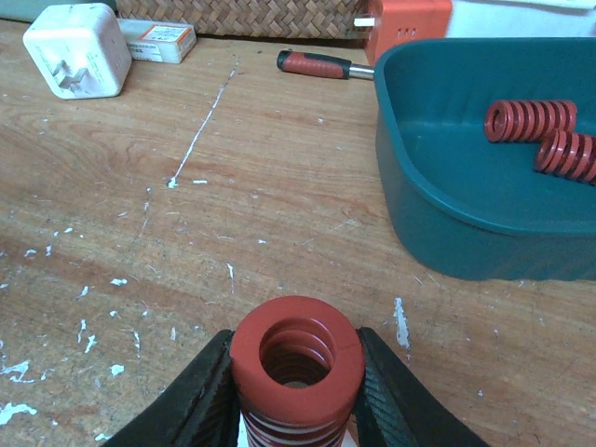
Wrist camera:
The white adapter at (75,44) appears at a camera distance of 10.8 inches.
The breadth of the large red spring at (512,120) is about 1.1 inches.
